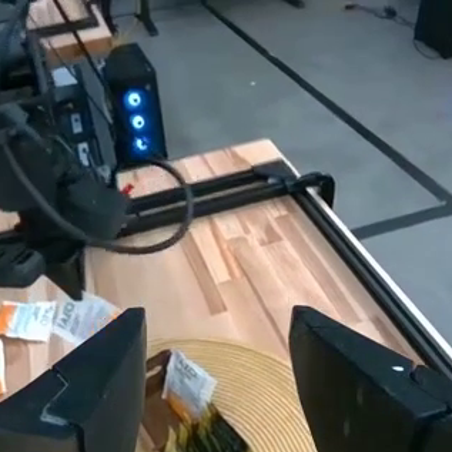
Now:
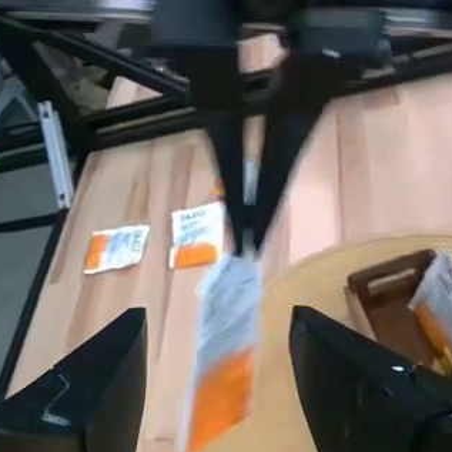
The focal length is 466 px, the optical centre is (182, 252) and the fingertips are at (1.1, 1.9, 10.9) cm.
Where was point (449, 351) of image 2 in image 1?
[189, 417]
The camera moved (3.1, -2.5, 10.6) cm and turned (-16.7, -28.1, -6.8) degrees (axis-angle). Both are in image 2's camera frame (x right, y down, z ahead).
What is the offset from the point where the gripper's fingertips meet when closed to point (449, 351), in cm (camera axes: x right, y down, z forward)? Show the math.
Match in image 1: (189, 417)
Lens distortion: small
Without the rotation = (189, 417) rotated by (16.7, 28.1, 6.8) degrees = (418, 298)
Shift in y = 298 - 351 = -53 px
Pixels from centre = 298 - 252 = 46 px
Depth = (focal length * move down - pixels from centre * move ahead) / shift = (466 * (-2.5) - 46 * 10.6) / (-53) = (-1165 - 487.6) / (-53) = -1652.6 / (-53) = 31.2 cm
Right of the camera ~ 18.2 cm
Down from the camera ~ 6.7 cm
From the fingertips = (right, down, depth) - fingertips = (18.2, 6.7, 31.2) - (1.1, 1.9, 10.9) = (17.1, 4.8, 20.3) cm
Is that point where the fingertips would close? no
